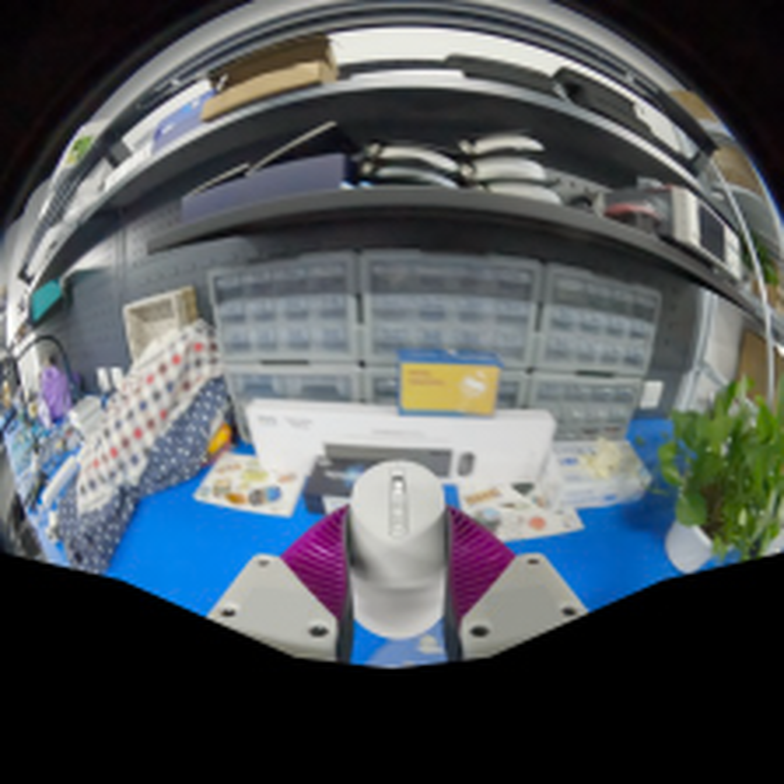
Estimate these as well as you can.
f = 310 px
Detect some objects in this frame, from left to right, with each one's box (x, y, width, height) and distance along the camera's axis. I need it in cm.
- cardboard box: [182, 154, 168, 70]; 31.1 cm
- sticker sheet: [196, 452, 108, 66]; 51.7 cm
- clear plastic drawer cabinet: [210, 252, 150, 112]; 47.5 cm
- clear plastic drawer cabinet: [224, 364, 136, 77]; 54.8 cm
- clear plastic drawer cabinet: [360, 248, 182, 120]; 45.5 cm
- clear plastic drawer cabinet: [360, 368, 168, 42]; 52.2 cm
- yellow and blue box: [399, 350, 105, 66]; 44.4 cm
- sticker sheet: [458, 483, 126, 59]; 45.6 cm
- clear plastic drawer cabinet: [528, 371, 116, 70]; 51.2 cm
- clear plastic drawer cabinet: [536, 266, 126, 112]; 43.8 cm

